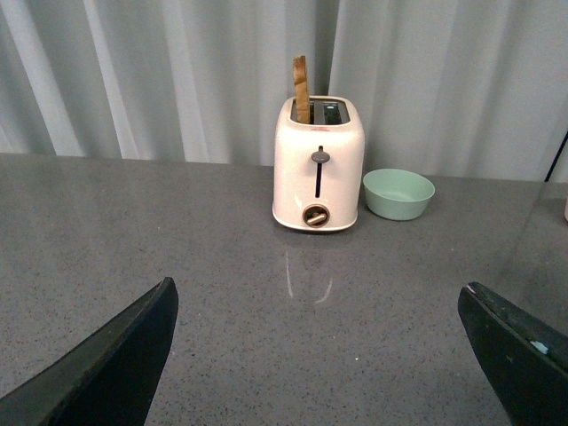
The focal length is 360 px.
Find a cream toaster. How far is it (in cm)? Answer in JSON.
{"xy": [318, 155], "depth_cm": 45.7}
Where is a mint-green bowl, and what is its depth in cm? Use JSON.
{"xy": [395, 186], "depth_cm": 66.7}
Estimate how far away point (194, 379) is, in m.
0.342
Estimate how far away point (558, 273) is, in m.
0.486
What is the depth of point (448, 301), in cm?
43.7
